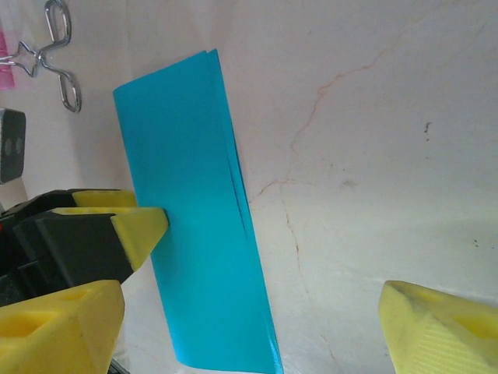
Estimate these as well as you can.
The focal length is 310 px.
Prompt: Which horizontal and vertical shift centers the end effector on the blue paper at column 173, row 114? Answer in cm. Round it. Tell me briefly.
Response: Jog 5 cm left and 3 cm up.

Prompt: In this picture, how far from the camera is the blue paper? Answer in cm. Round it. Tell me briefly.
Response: Depth: 19 cm.

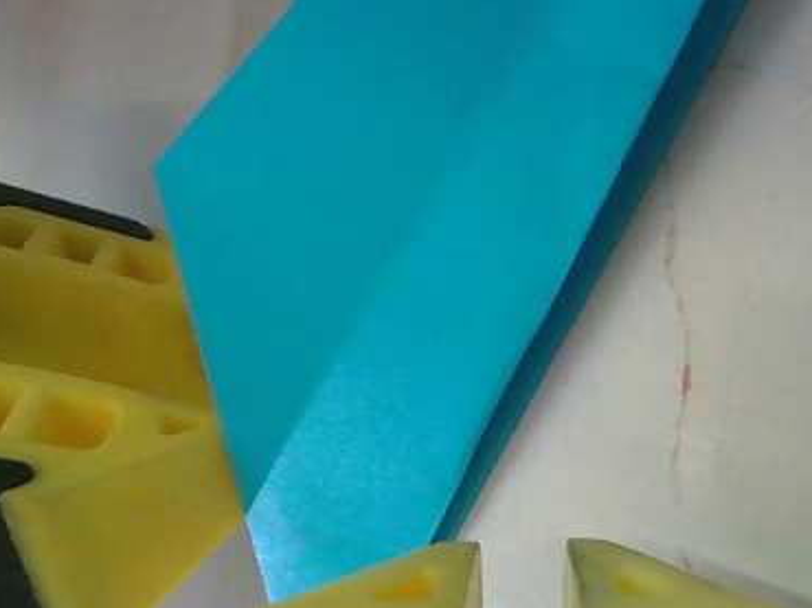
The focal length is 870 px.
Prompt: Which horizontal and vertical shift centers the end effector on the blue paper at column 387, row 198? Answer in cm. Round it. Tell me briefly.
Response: Jog 2 cm left and 3 cm up.

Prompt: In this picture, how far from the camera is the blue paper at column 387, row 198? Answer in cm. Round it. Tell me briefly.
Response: Depth: 11 cm.

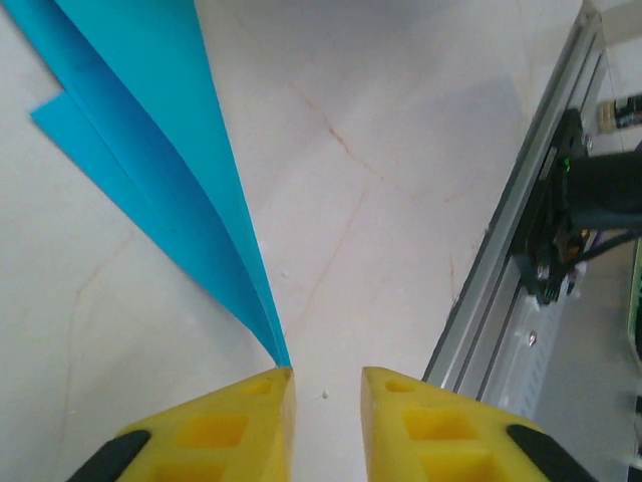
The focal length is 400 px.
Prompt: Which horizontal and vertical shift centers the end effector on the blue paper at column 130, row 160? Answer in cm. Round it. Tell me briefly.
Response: Jog 5 cm left and 5 cm up.

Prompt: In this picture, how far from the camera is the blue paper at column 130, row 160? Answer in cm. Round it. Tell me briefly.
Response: Depth: 10 cm.

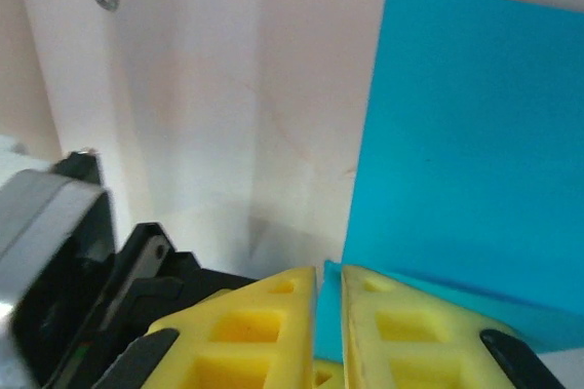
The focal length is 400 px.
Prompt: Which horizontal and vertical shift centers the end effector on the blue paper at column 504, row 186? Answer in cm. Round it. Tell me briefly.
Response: Jog 4 cm right and 2 cm up.

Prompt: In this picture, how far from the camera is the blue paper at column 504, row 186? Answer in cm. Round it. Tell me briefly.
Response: Depth: 9 cm.

